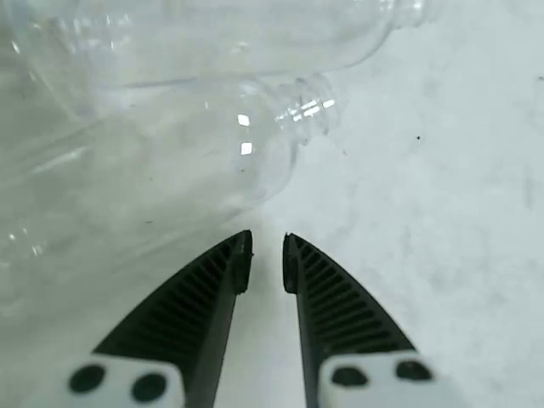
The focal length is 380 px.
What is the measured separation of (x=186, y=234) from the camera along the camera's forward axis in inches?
5.56

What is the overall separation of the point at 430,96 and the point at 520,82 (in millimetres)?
39

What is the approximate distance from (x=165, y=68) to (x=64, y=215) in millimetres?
66

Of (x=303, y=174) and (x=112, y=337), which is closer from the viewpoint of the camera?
(x=112, y=337)

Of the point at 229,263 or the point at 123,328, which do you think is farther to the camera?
the point at 229,263

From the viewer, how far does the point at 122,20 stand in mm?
147

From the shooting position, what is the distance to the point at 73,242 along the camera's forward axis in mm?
137

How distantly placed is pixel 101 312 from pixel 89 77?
86mm

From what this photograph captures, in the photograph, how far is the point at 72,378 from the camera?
0.072m

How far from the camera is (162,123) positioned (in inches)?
5.67

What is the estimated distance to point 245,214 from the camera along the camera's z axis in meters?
0.143

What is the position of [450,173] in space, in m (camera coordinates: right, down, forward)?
(0.067, -0.012, 0.150)

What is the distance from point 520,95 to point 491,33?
0.028 metres

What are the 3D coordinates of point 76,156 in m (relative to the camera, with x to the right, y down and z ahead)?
(-0.074, -0.017, 0.140)

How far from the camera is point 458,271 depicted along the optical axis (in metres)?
0.146

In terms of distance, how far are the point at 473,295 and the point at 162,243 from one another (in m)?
0.117

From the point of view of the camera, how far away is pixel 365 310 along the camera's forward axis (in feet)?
0.319

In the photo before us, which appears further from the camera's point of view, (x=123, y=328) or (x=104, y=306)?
(x=104, y=306)

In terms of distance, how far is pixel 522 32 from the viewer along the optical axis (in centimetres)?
15.9

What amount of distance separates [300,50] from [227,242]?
0.268ft

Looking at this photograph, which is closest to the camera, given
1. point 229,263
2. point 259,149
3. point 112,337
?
point 112,337

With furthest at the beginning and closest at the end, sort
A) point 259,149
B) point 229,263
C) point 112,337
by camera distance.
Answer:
point 259,149, point 229,263, point 112,337

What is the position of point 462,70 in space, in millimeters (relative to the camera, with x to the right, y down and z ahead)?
(74, -54, 156)
